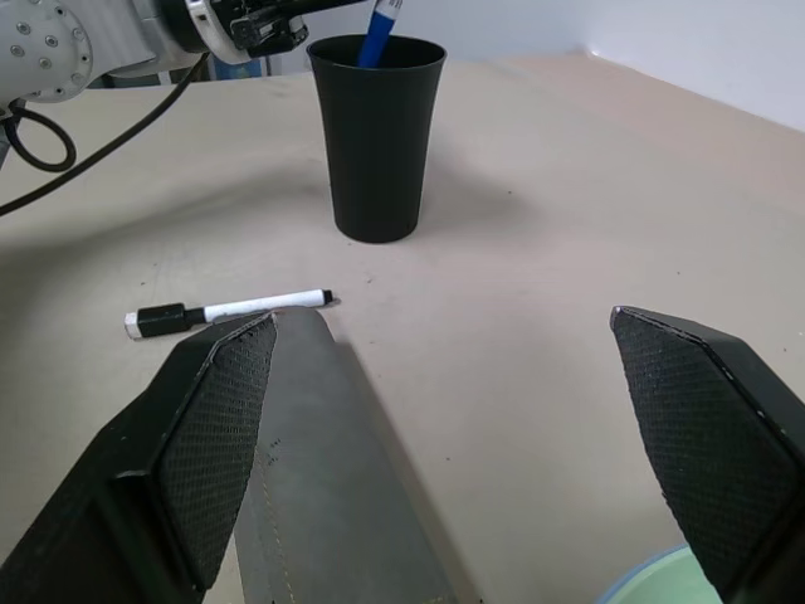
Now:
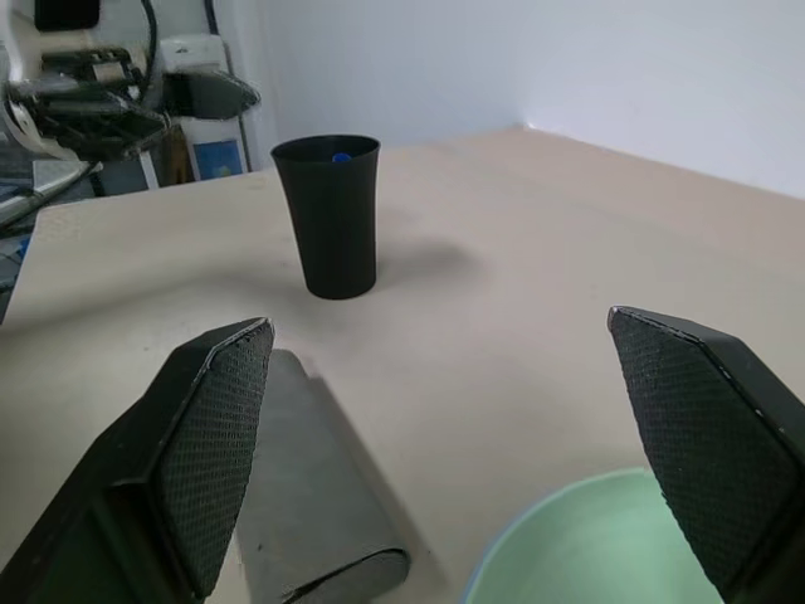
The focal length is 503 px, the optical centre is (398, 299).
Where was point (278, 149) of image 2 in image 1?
[318, 46]
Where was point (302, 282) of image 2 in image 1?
[331, 220]
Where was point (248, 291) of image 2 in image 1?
[266, 222]
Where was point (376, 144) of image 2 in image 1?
[442, 52]
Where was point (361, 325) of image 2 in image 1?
[399, 277]
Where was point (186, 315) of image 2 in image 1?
[193, 245]
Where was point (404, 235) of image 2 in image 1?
[451, 170]
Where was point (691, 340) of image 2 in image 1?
on the gripper
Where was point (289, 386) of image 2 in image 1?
[314, 358]
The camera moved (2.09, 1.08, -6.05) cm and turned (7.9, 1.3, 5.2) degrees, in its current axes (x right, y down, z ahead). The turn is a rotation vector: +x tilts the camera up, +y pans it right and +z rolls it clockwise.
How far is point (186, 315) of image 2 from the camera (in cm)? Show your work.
Match in image 1: (193, 245)
Lens distortion: small
Corrected for the turn = (193, 245) rotated by (-7.9, -1.3, -5.2) degrees = (179, 334)
Disparity in y = 334 - 315 = 19 px
Pixels from centre = 334 - 299 = 35 px
Depth = (focal length * move down - pixels from centre * move ahead) / disparity = (503 * 1.08 - 35 * (-6.05)) / 19 = (543.24 - (-211.75)) / 19 = 754.99 / 19 = 39.7 cm
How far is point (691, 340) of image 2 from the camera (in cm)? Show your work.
Match in image 1: it moves with the camera, so can't triangulate
Estimated depth: about 7.7 cm
